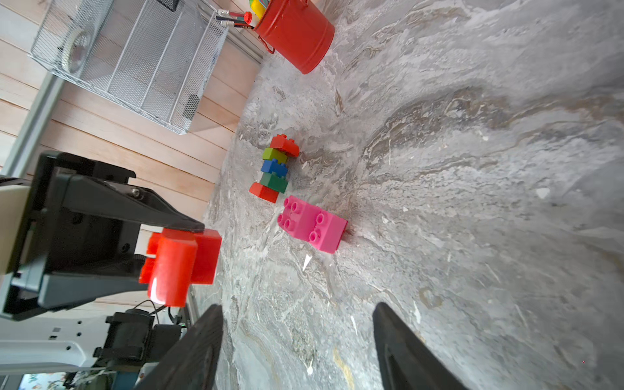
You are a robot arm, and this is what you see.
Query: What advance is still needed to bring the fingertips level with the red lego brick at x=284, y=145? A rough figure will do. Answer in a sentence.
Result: For the fingertips to be even with the red lego brick at x=284, y=145, the arm must advance 11 inches.
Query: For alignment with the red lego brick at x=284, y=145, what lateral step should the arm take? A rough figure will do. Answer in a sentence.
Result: The lateral shift required before the jaws line up with the red lego brick at x=284, y=145 is 1 inch to the left.
